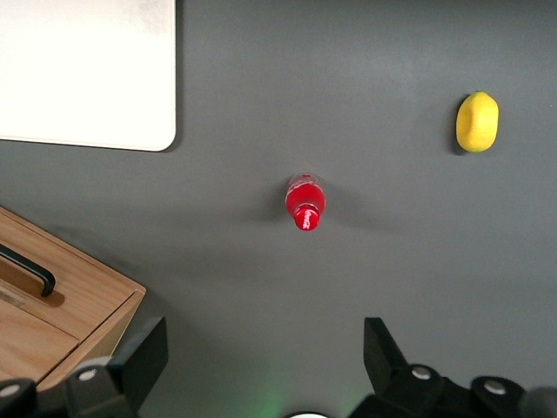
Input: Verify: the spot at pixel (217,213) has smaller depth from the camera than the black handle at pixel (32,268). (yes/no)
Output: no
Input: Work out how much farther the spot at pixel (465,328) lies from the camera than the spot at pixel (540,84) does. Answer in centimetres.
Output: around 10.6 cm
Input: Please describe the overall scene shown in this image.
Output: The image shows a plain grey surface seen from above, with a red bottle-like object near the centre and a yellow, lemon-like object towards the upper right. A white panel with a rounded corner occupies the upper left, and a light wooden unit with a black handle stands at the lower left. Black parts of a gripper are visible along the bottom edge.
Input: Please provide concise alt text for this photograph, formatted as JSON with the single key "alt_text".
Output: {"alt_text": "View from above of a grey surface with a red bottle-like object, a yellow rounded object, part of a white panel and a wooden unit, with black gripper parts at the lower edge."}
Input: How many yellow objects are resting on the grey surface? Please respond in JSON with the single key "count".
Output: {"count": 1}
